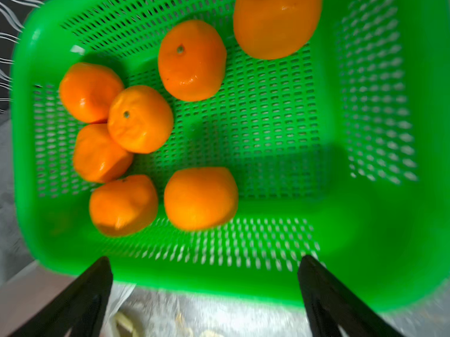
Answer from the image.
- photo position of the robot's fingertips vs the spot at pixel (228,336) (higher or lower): Higher.
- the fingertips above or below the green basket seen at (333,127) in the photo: Below.
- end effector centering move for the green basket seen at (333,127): Right by 121 mm, up by 24 mm.
